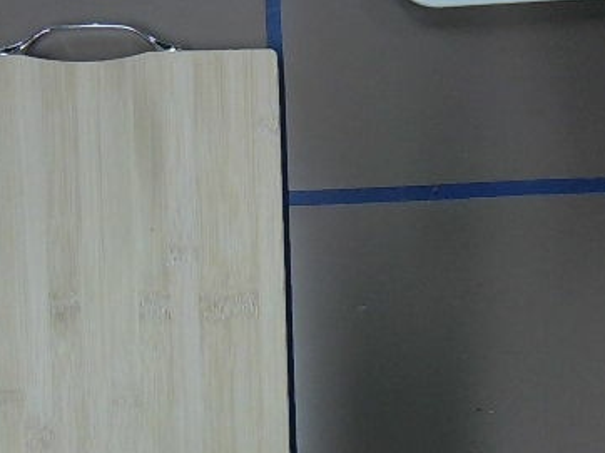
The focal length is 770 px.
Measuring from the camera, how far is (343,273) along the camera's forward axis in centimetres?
50.5

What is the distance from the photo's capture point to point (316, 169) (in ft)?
1.651

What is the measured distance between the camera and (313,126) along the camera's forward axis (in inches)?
19.77

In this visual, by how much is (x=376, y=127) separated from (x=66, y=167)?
199mm

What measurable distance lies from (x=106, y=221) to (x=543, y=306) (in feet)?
0.941

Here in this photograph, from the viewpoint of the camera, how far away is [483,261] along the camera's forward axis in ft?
1.646

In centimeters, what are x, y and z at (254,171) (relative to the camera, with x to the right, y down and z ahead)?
(-3.0, -3.5, 49.1)

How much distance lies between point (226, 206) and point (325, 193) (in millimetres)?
64

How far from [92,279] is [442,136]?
0.794ft

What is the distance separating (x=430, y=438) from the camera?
50.8cm

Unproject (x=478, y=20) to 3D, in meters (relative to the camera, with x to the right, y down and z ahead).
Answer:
(0.113, -0.132, 0.499)

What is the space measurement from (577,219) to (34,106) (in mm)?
353

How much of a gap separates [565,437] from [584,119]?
20.8 centimetres

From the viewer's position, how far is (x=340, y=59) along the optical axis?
50.1 cm

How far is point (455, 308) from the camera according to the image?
1.652ft

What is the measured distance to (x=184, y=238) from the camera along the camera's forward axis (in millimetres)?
493

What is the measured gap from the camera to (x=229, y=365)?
19.52 inches

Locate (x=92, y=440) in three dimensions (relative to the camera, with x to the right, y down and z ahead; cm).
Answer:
(-13.5, 13.8, 49.8)
